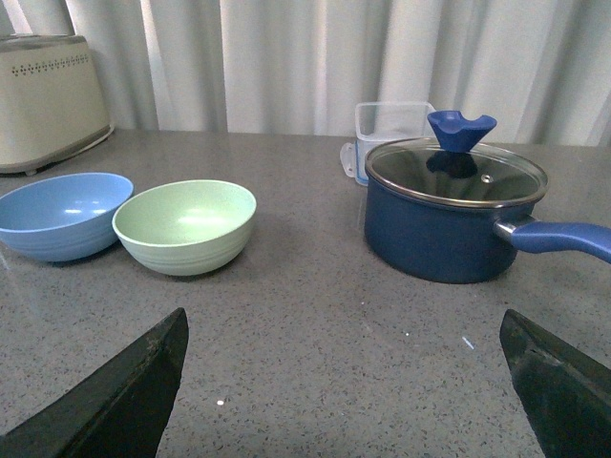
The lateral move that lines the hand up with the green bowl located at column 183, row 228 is 0.147 m left.
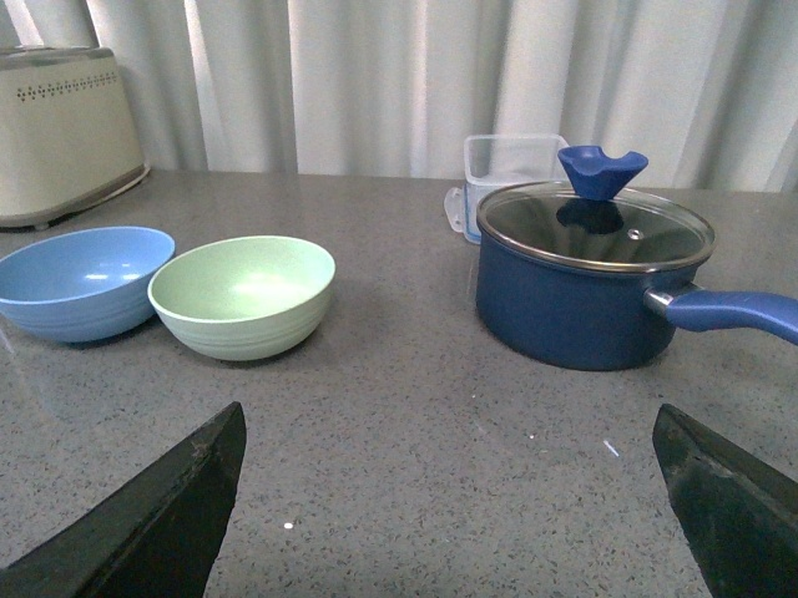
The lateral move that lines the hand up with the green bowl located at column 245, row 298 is 0.143 m left.
